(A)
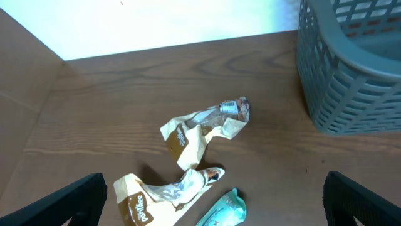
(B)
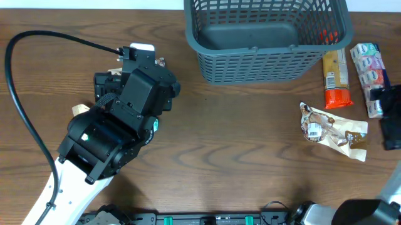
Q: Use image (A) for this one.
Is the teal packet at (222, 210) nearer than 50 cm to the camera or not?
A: yes
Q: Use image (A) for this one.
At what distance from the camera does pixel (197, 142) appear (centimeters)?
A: around 43.3 cm
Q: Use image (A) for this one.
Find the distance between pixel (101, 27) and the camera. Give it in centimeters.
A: around 60.5 cm
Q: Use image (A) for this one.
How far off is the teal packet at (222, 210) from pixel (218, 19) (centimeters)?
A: around 47.0 cm
